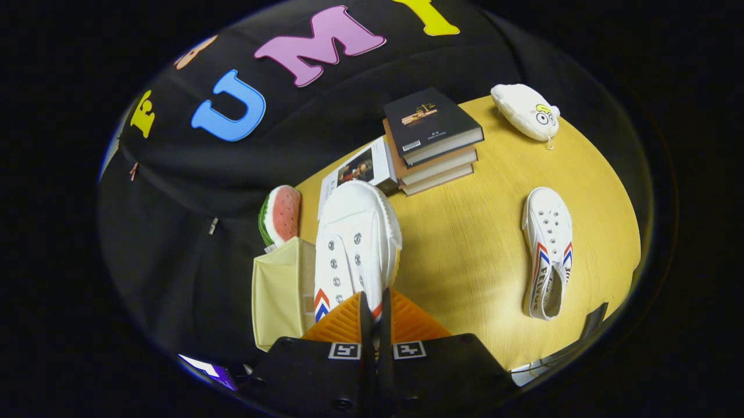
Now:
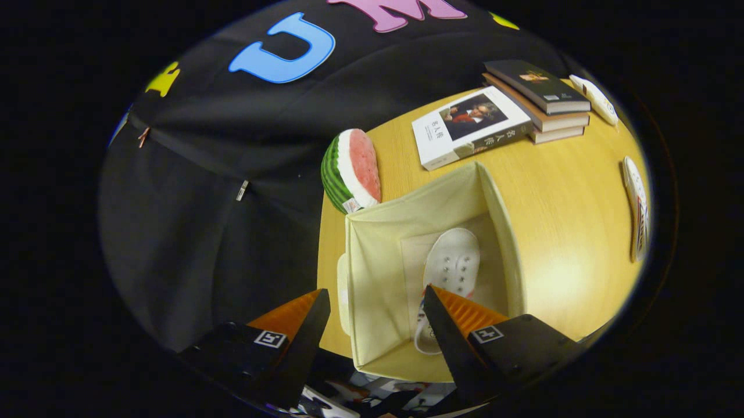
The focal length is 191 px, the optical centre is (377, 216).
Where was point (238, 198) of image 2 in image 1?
[210, 232]
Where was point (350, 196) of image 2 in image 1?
[272, 242]
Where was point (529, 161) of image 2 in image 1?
[397, 216]
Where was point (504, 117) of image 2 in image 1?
[372, 176]
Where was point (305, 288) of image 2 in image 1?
hidden
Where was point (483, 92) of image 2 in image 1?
[372, 146]
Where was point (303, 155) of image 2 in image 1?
[257, 200]
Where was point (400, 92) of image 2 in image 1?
[323, 144]
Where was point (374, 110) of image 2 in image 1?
[306, 161]
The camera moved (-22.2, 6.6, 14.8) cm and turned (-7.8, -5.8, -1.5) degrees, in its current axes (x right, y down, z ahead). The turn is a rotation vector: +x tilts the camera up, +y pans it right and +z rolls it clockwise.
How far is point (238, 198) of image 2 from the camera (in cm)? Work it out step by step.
In image 1: (210, 232)
Lens distortion: too large to triangulate
Estimated depth ≈ 74.9 cm
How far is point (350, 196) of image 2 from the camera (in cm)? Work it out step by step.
In image 1: (272, 242)
Lens distortion: too large to triangulate
Estimated depth ≈ 43.0 cm
